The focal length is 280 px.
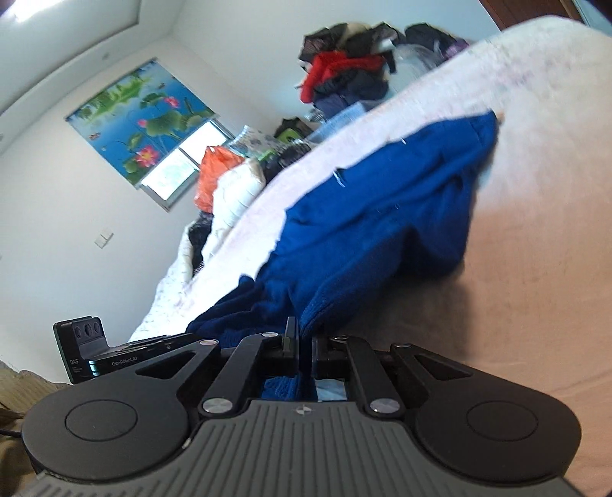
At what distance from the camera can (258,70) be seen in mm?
2578

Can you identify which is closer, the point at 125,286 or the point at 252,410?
the point at 252,410

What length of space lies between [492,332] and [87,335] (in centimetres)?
48.7

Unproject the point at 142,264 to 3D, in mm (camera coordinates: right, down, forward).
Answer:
(-1390, 57, 2193)

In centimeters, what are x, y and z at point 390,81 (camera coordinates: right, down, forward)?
(61.7, -125.4, 167.3)

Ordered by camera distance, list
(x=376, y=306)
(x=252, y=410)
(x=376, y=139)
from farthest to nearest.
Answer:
(x=376, y=139) → (x=376, y=306) → (x=252, y=410)

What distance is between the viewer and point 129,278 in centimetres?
211.2

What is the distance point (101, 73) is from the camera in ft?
6.59

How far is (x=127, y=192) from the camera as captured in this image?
218.1 centimetres

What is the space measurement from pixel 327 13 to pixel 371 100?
1066mm

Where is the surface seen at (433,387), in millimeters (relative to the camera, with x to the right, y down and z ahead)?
(33, 32, 61)

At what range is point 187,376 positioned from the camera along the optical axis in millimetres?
66

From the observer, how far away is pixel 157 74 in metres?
2.39

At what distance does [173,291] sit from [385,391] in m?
1.32

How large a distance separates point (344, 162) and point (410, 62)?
154.5 centimetres

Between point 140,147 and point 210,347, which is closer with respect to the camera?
point 210,347

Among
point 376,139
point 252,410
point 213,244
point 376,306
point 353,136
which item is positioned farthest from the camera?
point 213,244

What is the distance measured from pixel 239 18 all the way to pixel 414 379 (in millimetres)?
3276

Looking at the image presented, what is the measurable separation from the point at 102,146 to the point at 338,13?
2443 mm

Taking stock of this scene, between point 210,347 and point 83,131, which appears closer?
point 210,347

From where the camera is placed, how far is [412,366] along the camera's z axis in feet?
0.24

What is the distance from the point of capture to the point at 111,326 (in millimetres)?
1946

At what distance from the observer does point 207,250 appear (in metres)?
1.23
